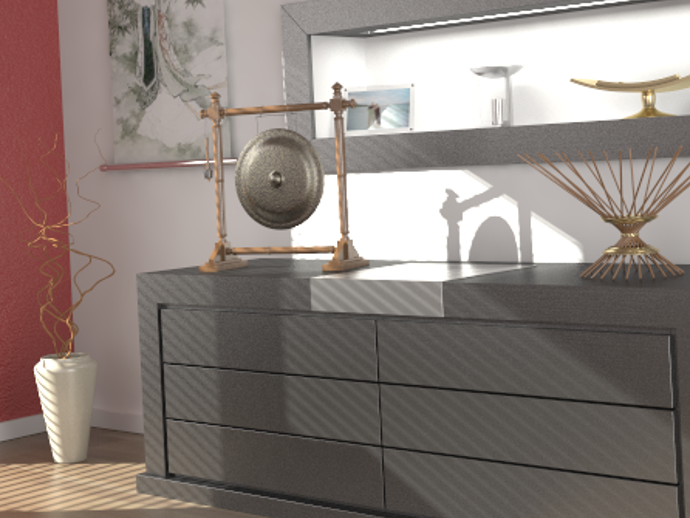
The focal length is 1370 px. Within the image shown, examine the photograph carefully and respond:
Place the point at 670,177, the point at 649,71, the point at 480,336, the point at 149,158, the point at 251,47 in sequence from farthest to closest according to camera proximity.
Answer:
the point at 149,158
the point at 251,47
the point at 649,71
the point at 670,177
the point at 480,336

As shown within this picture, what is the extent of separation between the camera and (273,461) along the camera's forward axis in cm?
353

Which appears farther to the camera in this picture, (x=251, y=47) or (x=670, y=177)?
(x=251, y=47)

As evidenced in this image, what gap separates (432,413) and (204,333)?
0.75m

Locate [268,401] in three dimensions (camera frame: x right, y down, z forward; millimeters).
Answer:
(-195, 359, 3519)

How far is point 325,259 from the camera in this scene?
4.10 metres

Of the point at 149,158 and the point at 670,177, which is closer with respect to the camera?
the point at 670,177

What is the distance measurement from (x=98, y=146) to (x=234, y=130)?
671 mm

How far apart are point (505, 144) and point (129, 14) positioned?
61.6 inches

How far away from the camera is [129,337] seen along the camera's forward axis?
15.5 ft

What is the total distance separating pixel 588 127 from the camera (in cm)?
346

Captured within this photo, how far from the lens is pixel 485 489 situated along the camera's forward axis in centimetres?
311

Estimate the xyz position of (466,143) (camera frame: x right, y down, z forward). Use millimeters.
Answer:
(328, -315, 3708)

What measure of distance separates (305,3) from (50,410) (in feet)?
4.81

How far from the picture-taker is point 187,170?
4453 millimetres

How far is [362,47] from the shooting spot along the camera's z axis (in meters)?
4.25

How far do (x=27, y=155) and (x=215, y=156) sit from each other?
1.19 meters

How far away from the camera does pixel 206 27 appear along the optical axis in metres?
4.32

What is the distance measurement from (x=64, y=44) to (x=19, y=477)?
1575 mm

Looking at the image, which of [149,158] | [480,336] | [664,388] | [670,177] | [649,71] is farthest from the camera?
[149,158]

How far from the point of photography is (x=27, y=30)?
4724 millimetres

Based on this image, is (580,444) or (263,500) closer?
(580,444)

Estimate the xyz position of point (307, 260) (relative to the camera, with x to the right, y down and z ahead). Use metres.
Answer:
(-0.11, 0.00, 4.00)
